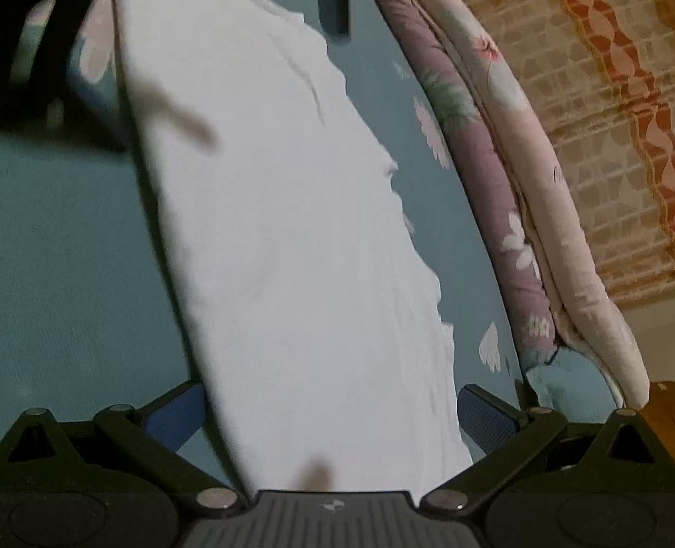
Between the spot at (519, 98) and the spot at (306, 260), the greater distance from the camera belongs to the spot at (519, 98).
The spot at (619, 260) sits 1.919 m from the camera.
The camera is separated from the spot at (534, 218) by 0.750 m.
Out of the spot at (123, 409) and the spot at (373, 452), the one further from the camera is the spot at (373, 452).
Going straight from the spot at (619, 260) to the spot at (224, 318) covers 2.511 m.
